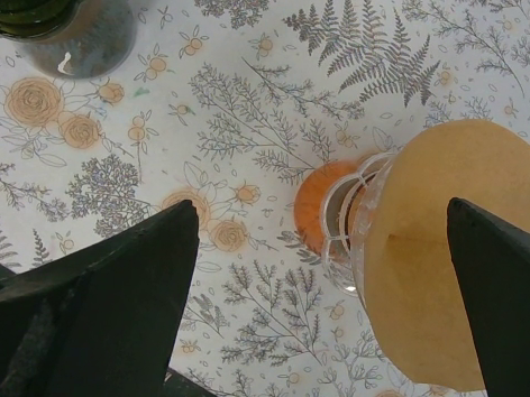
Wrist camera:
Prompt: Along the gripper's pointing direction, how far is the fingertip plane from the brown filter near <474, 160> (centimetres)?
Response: ~4.1 cm.

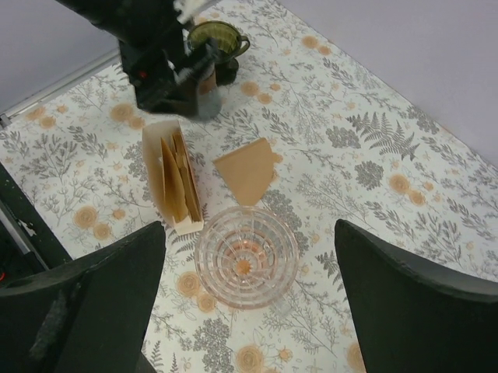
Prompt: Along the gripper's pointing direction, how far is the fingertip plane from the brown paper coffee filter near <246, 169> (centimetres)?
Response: ~31.9 cm.

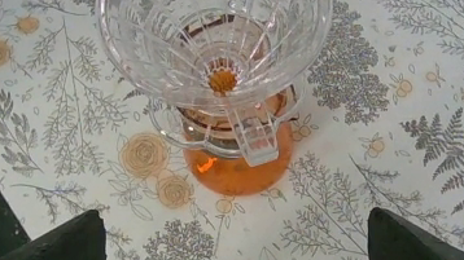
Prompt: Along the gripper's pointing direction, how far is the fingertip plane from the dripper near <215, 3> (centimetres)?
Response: ~15.7 cm.

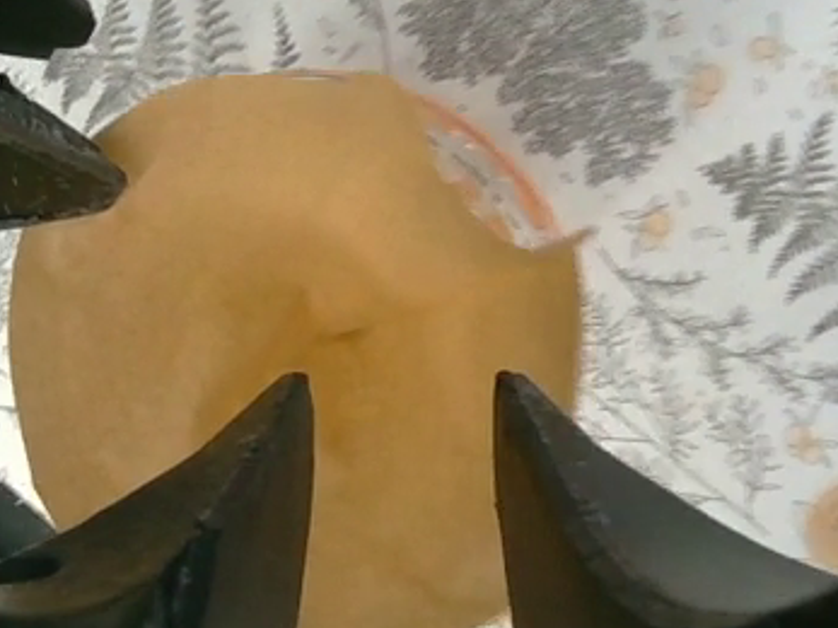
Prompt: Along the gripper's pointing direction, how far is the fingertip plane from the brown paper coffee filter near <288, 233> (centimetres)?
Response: ~5.8 cm.

